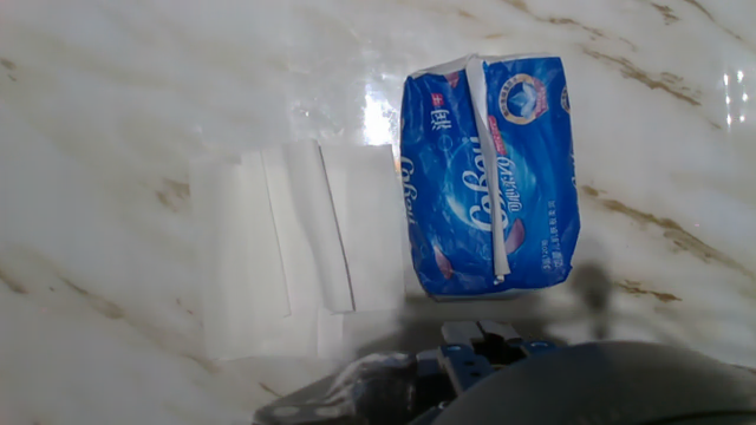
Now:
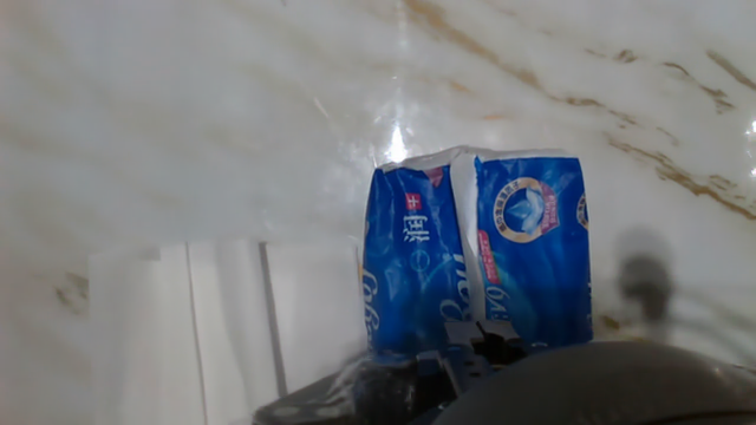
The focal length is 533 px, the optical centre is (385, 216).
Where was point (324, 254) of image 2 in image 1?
[367, 153]
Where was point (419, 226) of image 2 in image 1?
[443, 117]
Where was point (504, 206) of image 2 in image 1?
[507, 96]
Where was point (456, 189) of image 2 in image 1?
[471, 85]
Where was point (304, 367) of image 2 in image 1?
[357, 240]
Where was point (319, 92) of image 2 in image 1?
[355, 25]
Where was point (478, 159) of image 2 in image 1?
[486, 63]
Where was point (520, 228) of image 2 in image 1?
[519, 113]
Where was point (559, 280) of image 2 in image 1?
[550, 150]
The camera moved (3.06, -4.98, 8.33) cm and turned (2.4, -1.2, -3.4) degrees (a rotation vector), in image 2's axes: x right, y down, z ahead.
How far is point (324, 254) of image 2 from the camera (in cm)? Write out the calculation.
In image 1: (367, 153)
Lens distortion: small
Corrected for the turn = (367, 153) rotated by (-2.4, 1.2, 3.4) degrees = (381, 175)
Disparity in y = 175 − 254 = -79 px
Pixels from centre = 175 − 216 = -41 px
Depth = (focal length × move down − pixels from centre × move ahead) / disparity = (533 × (-4.98) − (-41) × 8.33) / (-79) = (-2654.34 − (-341.53)) / (-79) = -2312.81 / (-79) = 29.3 cm
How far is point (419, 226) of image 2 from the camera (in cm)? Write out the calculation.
In image 1: (443, 117)
Lens distortion: small
Corrected for the turn = (443, 117) rotated by (-2.4, 1.2, 3.4) degrees = (459, 144)
Disparity in y = 144 − 226 = -82 px
Pixels from centre = 144 − 216 = -72 px
Depth = (focal length × move down − pixels from centre × move ahead) / disparity = (533 × (-4.98) − (-72) × 8.33) / (-82) = (-2654.34 − (-599.76)) / (-82) = -2054.58 / (-82) = 25.1 cm
